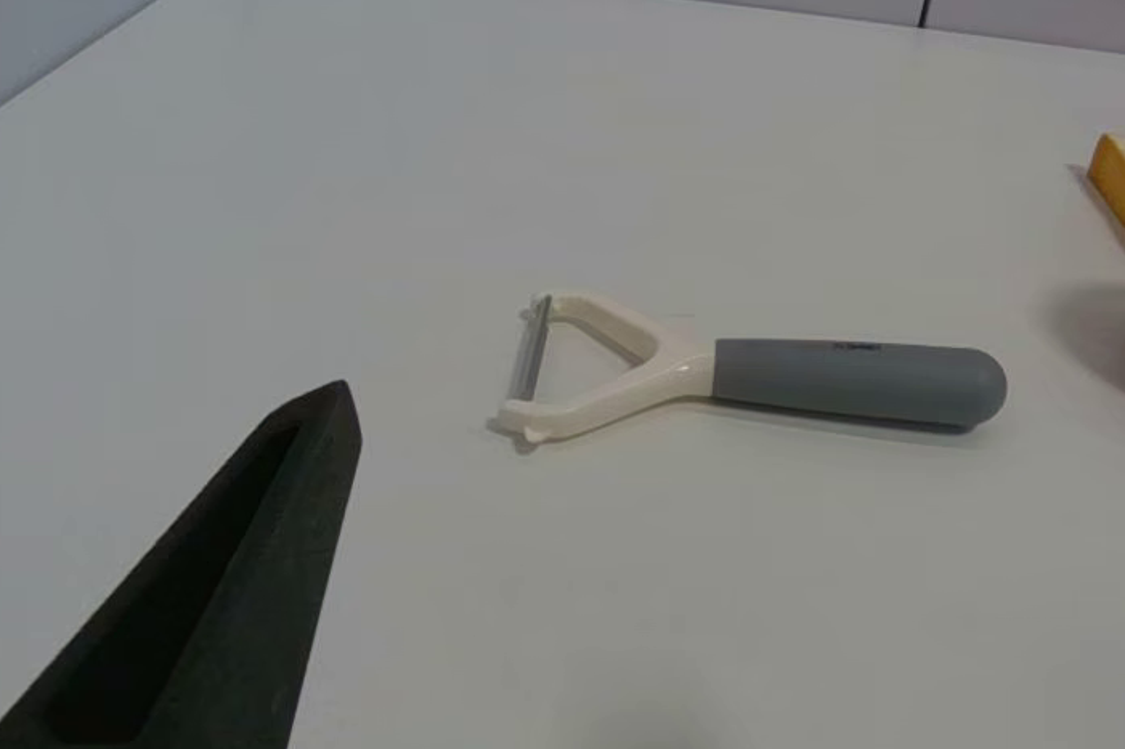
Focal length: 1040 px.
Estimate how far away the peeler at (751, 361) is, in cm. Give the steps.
True size ≈ 13.7 cm
Opposite edges: (515, 369), (989, 354)
Size in the image = √((989 - 515)² + (369 - 354)²) = 474 px
Distance = focal length · true size / size in the image = 1040 · 13.7 / 474 = 30.1 cm
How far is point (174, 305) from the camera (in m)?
0.31
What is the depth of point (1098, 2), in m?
0.58
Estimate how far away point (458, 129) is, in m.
0.43
